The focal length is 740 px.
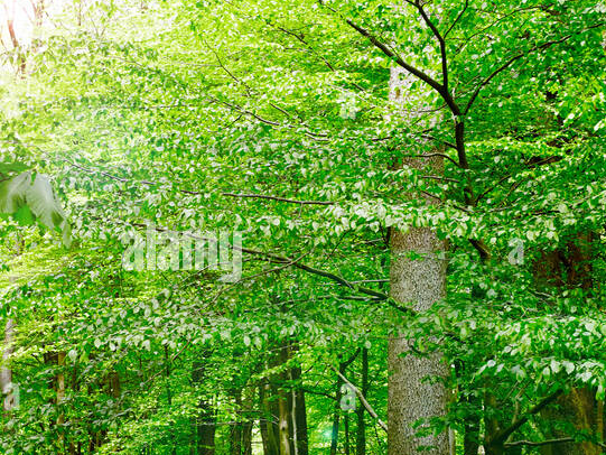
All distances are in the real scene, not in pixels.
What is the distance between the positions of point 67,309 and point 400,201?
4.39 meters

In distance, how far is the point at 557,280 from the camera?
9.95 metres

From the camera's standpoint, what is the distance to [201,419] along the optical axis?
55.8ft

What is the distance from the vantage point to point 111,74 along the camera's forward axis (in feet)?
32.8

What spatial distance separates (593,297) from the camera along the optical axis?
7569 mm

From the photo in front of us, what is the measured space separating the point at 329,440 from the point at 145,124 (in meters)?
18.8

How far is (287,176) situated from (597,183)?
3064 millimetres

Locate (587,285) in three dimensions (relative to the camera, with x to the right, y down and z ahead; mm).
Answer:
(3396, 752, 9734)

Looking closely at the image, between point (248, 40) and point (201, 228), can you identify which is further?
point (248, 40)

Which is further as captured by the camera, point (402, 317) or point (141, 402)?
point (141, 402)

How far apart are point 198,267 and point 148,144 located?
149 cm

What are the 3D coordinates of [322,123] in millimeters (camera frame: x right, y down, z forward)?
(162, -1131, 8584)

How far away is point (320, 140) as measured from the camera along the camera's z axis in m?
8.06

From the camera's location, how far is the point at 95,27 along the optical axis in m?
14.9

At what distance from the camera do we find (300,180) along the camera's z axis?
328 inches

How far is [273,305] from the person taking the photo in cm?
835

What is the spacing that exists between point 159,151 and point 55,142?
5830 millimetres

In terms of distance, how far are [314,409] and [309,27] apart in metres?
15.2

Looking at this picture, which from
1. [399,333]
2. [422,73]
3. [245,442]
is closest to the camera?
[422,73]

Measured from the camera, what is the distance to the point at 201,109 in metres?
8.24

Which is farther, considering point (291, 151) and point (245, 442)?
point (245, 442)

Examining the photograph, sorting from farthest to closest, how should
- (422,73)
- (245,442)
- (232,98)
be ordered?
1. (245,442)
2. (232,98)
3. (422,73)

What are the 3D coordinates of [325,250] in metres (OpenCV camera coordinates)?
(0.23, 0.31, 9.37)
